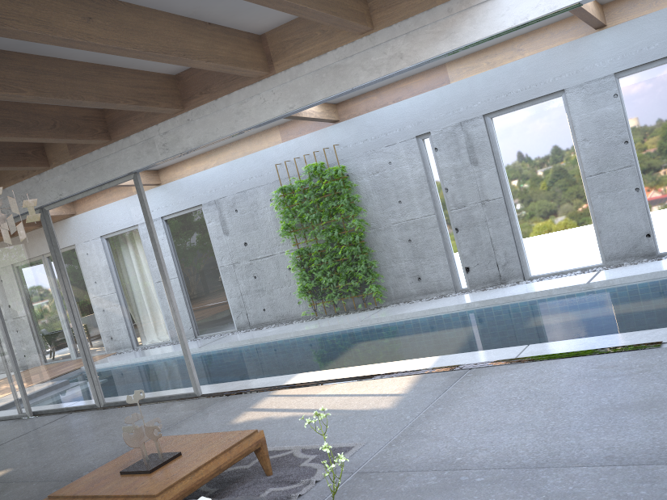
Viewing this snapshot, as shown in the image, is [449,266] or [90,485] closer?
[90,485]

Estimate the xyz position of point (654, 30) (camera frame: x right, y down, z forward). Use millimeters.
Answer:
(4007, -2743, 9009)

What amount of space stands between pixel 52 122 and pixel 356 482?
17.1 ft

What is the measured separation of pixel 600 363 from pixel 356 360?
3.38m

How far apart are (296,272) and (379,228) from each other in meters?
1.78

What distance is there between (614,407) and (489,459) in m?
0.95

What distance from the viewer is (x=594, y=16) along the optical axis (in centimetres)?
878

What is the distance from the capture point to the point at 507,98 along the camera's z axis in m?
10.1

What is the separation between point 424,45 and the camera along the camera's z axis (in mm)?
6115

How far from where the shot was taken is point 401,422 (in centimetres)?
547

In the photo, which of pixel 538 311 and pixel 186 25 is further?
pixel 538 311

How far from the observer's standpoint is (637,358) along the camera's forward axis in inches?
216

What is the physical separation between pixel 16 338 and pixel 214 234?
4.22 meters

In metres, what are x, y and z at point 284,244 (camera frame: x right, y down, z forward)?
(-0.85, -0.10, 12.55)

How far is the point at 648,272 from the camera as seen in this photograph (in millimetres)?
8627

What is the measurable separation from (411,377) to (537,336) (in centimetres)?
148

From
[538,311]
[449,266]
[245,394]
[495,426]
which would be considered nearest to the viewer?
[495,426]

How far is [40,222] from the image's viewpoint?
370 inches

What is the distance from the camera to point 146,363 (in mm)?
8845

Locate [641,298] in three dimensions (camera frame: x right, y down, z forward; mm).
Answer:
(3321, 524, 7713)

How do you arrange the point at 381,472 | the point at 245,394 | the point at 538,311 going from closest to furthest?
1. the point at 381,472
2. the point at 245,394
3. the point at 538,311

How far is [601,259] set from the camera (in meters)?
9.85

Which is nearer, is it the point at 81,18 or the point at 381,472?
the point at 381,472
